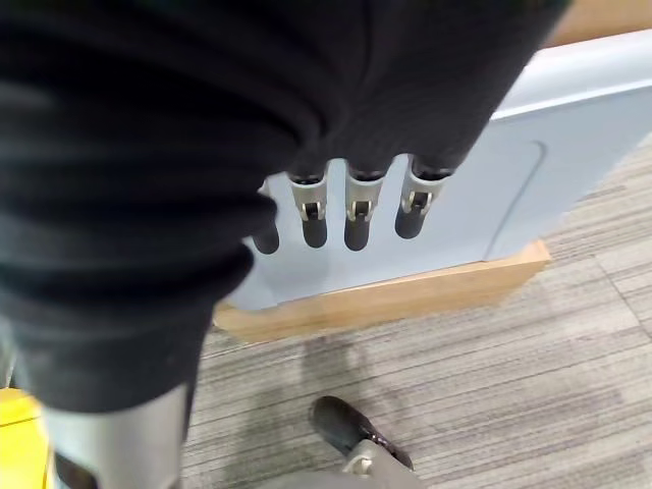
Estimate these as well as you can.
How far is the point at (342, 273) from where the picture was taken?
About 39.9 cm from the camera.
which is deeper the point at (239, 303) or the point at (252, 349)
The point at (252, 349) is the more distant one.
Now find how far the point at (342, 273) is from the point at (285, 372).
27.2 cm or so.
Is the point at (177, 320) in excess of 4 cm from the lens? Return a boolean.
true
Depth estimate for the point at (501, 350), please.
Roughly 56.8 cm.
Say the depth of the point at (280, 329).
Somewhere near 56.9 cm.
How far from the camera would you say the point at (285, 372) is?
It's about 57.9 cm away.
